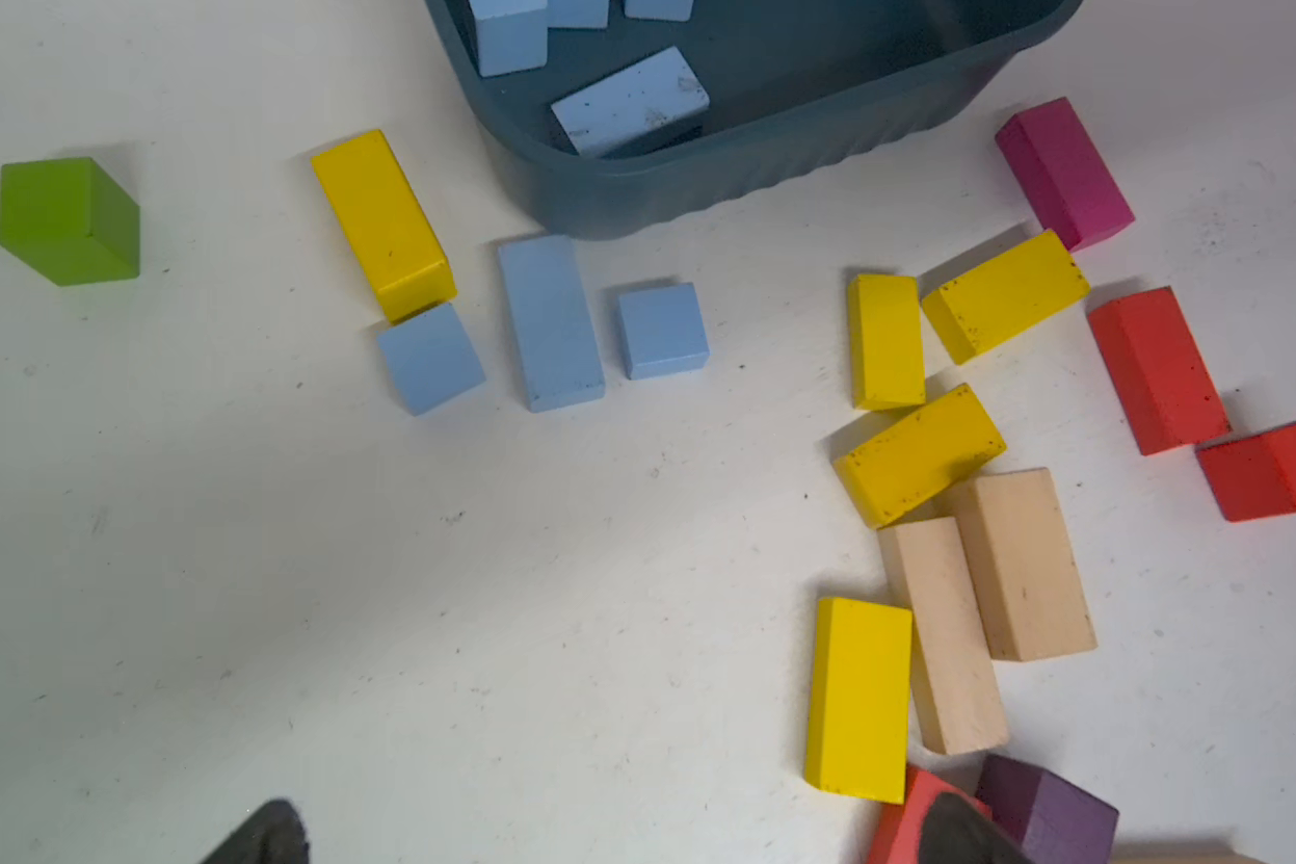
- need width of the blue building block at (x=540, y=271)
(Unit: meters) Format: JSON
- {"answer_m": 0.029}
- Actual length of the blue building block at (x=540, y=271), please. (Unit: meters) Format: JSON
- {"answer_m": 0.063}
- Jaw opening for the yellow brick at (x=368, y=189) (meters)? Format: JSON
- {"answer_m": 0.028}
